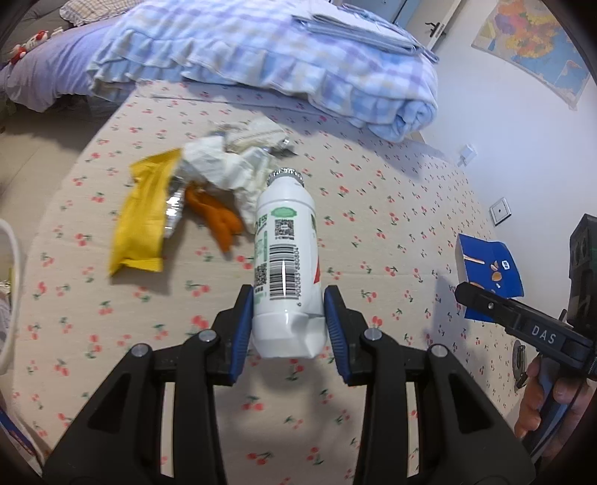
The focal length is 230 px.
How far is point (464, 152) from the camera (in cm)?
83.0
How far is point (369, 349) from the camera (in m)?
0.070
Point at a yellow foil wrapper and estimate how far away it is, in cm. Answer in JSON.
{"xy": [144, 220], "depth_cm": 13.8}
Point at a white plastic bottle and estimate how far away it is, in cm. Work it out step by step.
Position in the image: (286, 261)
Endpoints: (254, 263), (319, 263)
Size in the image = 319 - 254 = 65 px
Physical size: about 3.3 cm
Depth = focal length * physical size / size in the image = 230 * 3.3 / 65 = 11.7 cm
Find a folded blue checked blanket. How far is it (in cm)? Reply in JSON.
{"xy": [261, 52], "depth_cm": 25.0}
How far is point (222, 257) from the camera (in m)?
0.179
